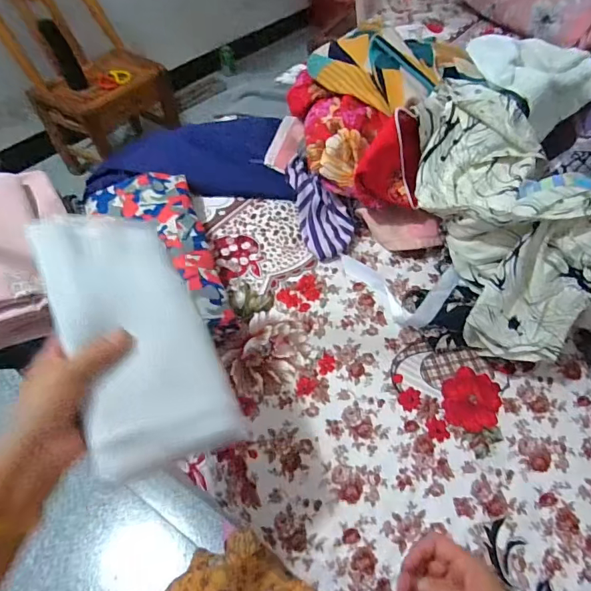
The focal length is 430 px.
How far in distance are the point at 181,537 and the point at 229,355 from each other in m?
0.532

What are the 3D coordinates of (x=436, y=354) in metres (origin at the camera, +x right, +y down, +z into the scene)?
(0.193, 0.083, 0.564)

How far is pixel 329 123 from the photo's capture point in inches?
26.03

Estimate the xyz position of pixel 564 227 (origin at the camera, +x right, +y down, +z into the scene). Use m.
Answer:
(0.327, -0.081, 0.498)

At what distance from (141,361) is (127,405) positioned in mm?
39

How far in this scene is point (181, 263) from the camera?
61.1 cm

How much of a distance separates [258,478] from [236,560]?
0.347 feet

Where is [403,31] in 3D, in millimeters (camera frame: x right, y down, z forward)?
(284, -674, 1131)

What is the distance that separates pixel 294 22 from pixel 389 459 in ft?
7.940

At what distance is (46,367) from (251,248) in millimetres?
379

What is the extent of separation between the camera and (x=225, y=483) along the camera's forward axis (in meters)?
0.485

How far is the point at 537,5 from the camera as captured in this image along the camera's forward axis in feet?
3.583

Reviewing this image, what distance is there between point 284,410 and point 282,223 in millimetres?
328

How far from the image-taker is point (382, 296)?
62.5 cm

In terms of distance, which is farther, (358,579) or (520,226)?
(520,226)

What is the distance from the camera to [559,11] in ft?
3.454

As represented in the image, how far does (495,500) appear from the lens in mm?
450

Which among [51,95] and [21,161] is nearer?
[51,95]

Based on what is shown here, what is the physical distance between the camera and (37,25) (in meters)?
1.377

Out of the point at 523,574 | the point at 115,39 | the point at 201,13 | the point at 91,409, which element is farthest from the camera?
the point at 201,13

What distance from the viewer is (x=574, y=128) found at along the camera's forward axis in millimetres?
668

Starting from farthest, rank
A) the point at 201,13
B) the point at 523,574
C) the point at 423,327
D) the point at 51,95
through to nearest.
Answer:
the point at 201,13, the point at 51,95, the point at 423,327, the point at 523,574

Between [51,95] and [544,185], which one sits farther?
[51,95]
